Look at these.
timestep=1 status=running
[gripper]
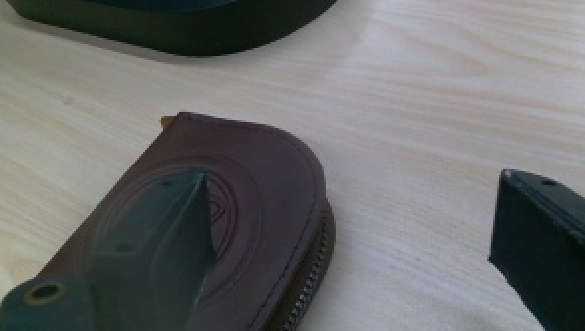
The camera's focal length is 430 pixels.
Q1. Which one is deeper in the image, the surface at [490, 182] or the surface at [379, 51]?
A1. the surface at [379, 51]

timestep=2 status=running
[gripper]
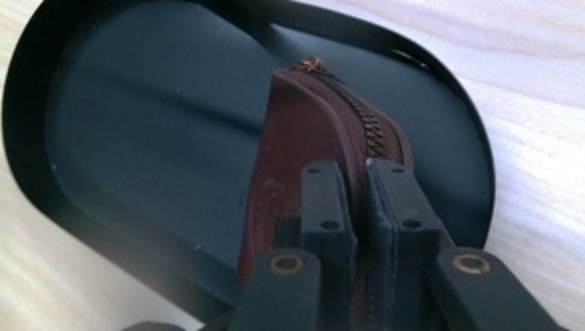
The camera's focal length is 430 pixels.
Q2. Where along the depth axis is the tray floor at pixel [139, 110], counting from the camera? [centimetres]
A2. 26.7 centimeters

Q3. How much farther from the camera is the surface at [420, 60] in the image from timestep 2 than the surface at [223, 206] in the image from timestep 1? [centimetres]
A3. 4.7 centimeters

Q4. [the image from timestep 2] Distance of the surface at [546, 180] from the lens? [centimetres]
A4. 17.2 centimeters

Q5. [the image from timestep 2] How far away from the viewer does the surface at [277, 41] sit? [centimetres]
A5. 23.0 centimeters

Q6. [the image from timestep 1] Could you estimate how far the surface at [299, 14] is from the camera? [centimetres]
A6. 23.0 centimeters

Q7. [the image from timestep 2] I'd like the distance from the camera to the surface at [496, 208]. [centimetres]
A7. 18.0 centimeters

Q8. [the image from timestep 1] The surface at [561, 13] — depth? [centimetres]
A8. 19.5 centimeters

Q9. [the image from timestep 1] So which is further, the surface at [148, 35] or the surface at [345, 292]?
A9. the surface at [148, 35]

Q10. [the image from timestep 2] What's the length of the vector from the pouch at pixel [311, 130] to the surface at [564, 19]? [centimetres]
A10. 12.2 centimeters

